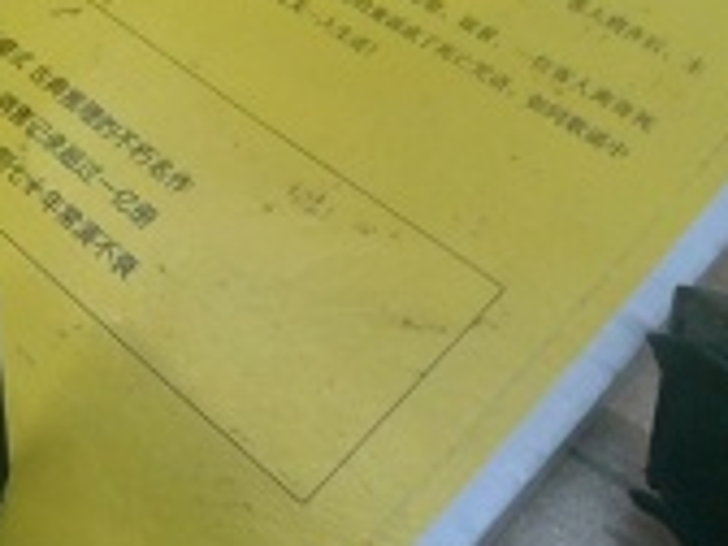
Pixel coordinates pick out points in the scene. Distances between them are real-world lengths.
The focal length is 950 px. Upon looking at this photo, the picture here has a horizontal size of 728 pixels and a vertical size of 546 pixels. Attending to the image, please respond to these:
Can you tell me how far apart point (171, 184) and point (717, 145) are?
0.216 ft

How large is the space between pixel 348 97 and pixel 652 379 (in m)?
0.051

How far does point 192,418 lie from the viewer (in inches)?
3.97

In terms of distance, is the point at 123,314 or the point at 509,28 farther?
the point at 509,28

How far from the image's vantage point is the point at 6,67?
0.412 ft

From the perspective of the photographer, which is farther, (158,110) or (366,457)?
(158,110)

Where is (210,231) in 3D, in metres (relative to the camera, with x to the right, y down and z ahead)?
(-0.019, -0.005, 0.112)

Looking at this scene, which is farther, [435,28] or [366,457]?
[435,28]

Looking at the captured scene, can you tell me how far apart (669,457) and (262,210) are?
0.053m

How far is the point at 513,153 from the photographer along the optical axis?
0.118 metres

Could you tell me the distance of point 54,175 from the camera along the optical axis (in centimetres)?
11.7

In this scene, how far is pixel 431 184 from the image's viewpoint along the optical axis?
115 millimetres

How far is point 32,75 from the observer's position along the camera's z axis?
0.125m

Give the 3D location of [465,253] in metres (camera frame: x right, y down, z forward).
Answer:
(0.011, -0.002, 0.111)

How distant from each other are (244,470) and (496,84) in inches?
2.32

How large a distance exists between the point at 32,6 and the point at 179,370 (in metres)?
0.062

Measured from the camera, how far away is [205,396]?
102 mm

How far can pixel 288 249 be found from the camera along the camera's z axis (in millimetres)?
111

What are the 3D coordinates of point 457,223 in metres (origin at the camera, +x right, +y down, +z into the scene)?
(0.010, -0.006, 0.113)

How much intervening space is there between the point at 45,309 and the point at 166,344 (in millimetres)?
14

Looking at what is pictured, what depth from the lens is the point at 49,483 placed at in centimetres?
8.6
